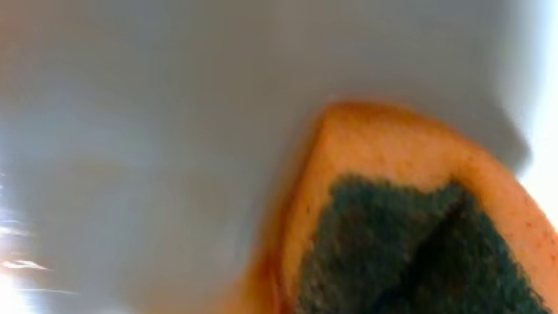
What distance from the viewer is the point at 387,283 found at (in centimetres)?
8.1

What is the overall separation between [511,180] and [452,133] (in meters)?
0.016

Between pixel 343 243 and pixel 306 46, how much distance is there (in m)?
0.036

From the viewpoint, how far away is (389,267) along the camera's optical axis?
0.081m

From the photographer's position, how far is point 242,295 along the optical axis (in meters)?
0.091

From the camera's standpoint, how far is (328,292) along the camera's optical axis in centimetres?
8.1

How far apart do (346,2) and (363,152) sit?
0.027 metres

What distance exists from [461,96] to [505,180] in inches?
0.78

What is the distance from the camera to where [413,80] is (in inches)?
3.35

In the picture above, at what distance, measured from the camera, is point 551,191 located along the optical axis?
99 mm

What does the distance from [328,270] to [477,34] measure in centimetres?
5.3

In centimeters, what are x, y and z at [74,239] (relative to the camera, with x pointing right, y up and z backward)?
(-3.5, -1.4, -8.1)

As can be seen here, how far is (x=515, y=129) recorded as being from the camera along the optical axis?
0.092 meters

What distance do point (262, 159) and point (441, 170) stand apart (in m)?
0.034

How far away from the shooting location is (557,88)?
9.0 centimetres

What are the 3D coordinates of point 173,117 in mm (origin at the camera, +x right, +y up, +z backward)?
(-17, 6, -79)

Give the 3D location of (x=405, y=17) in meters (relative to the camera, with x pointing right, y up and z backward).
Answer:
(0.023, 0.025, -0.081)

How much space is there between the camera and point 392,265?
0.081 meters
